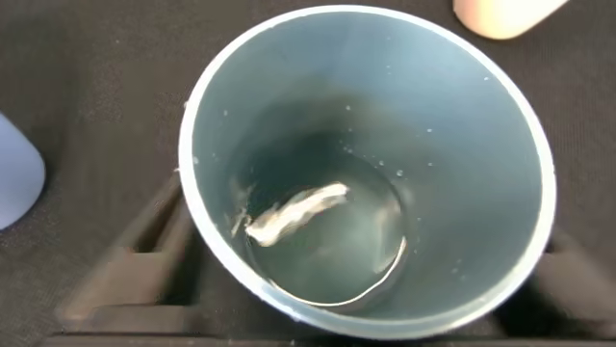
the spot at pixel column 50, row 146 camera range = 16.1 cm
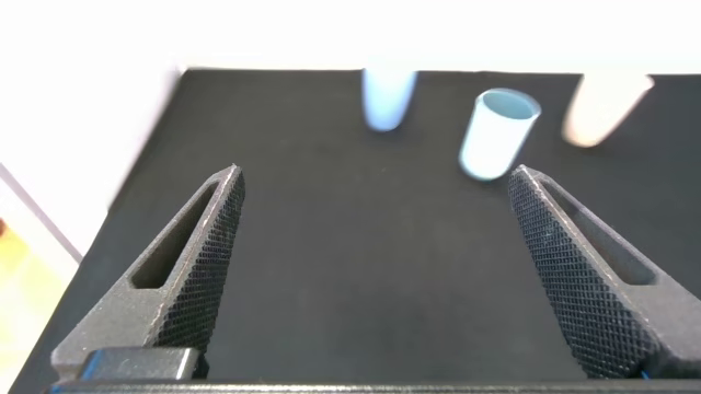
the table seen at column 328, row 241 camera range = 39.4 cm
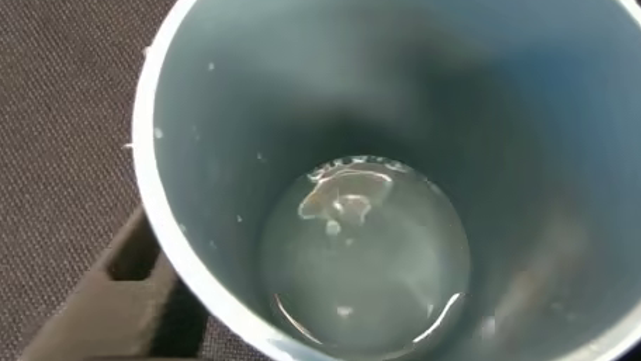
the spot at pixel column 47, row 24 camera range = 17.5 cm
